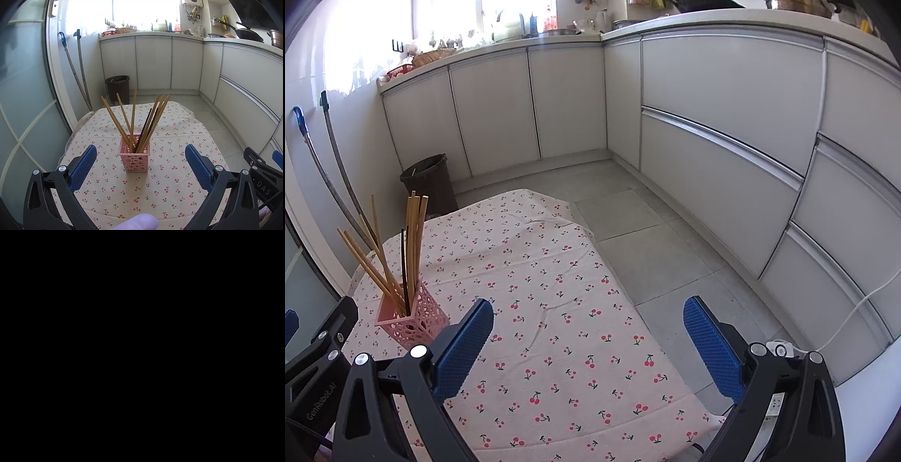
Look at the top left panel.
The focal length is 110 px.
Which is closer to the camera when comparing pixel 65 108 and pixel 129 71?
pixel 65 108

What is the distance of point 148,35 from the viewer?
3.028 feet

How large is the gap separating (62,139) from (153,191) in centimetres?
43.2

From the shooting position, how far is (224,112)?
79.0 cm

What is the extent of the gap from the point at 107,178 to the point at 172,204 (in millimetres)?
201

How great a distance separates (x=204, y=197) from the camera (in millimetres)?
201

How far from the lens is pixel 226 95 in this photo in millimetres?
732

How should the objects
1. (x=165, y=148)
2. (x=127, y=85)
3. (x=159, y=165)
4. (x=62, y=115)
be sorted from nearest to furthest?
1. (x=159, y=165)
2. (x=165, y=148)
3. (x=62, y=115)
4. (x=127, y=85)

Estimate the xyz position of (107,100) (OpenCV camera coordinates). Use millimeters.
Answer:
(-343, -153, 1066)

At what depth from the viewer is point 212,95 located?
976 millimetres

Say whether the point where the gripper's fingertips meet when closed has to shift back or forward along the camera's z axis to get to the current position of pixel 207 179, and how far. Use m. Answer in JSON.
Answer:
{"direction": "back", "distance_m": 0.071}

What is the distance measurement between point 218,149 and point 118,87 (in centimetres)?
92.8

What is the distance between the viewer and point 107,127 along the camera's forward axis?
1.557 feet

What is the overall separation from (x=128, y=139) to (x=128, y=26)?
1.775 meters

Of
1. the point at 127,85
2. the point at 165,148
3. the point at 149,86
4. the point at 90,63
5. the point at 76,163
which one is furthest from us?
the point at 149,86

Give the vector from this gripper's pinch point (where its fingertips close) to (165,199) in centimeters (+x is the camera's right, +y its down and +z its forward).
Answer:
(6.3, 18.7, 9.1)

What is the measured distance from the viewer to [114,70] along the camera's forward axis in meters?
1.161

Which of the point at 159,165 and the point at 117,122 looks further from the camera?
the point at 159,165

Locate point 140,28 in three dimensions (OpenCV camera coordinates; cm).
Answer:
(-1.3, -135.8, 131.5)

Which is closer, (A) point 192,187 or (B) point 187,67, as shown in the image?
(A) point 192,187

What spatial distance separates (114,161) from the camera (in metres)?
0.334

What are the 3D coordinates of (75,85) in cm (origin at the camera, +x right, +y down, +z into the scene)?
(-44.7, -20.1, 62.3)

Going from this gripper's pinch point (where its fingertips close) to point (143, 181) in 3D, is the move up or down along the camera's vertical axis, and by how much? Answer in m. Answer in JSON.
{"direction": "down", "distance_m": 0.155}

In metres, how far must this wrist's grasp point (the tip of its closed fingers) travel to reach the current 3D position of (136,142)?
0.181

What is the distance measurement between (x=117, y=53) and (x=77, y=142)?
1.036 meters

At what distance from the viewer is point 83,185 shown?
9.83 inches

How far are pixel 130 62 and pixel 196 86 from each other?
869 mm
